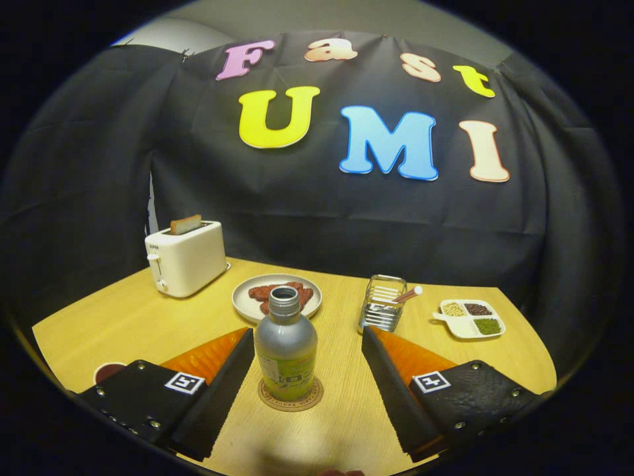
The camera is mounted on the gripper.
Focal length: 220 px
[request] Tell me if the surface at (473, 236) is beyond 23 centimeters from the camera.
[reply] yes
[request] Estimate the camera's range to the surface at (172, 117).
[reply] 29.5 inches
